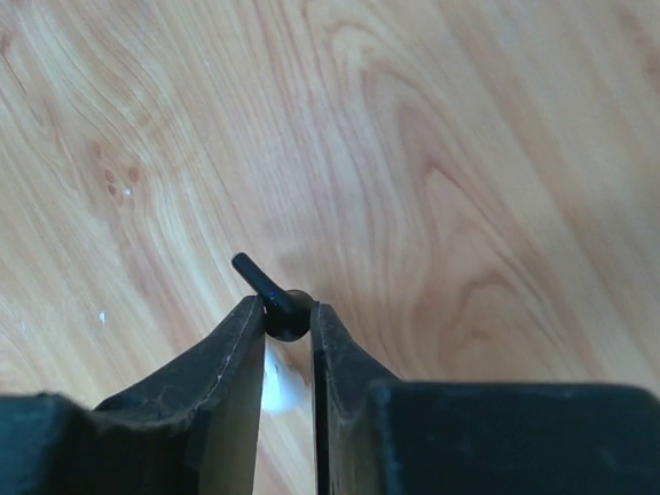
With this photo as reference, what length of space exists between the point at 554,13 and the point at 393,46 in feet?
0.157

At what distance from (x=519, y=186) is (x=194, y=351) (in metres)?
0.112

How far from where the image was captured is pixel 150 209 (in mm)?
184

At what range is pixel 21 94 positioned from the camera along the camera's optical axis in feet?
0.628

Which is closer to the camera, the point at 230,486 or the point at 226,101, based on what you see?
the point at 230,486

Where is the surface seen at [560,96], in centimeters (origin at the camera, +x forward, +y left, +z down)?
(15.1, -7.0, -4.5)

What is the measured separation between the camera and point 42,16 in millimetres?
186

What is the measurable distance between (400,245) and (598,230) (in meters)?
0.060

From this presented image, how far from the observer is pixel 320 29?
164mm

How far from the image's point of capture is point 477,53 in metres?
0.155

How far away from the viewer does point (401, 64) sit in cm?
16.0

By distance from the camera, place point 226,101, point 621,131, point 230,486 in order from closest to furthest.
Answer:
point 230,486 → point 621,131 → point 226,101

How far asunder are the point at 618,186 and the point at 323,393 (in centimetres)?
12.0

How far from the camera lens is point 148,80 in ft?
0.587

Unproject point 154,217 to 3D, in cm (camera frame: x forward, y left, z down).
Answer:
(18.4, 6.7, -1.2)

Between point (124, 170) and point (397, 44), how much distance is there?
0.359 ft

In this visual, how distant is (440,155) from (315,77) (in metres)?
0.049

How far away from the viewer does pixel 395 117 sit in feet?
0.532

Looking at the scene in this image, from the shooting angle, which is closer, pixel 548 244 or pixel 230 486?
pixel 230 486

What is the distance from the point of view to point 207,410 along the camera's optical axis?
6.5cm

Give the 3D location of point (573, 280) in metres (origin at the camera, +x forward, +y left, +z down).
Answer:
(0.155, -0.075, 0.010)

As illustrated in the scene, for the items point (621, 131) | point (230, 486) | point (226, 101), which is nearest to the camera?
point (230, 486)
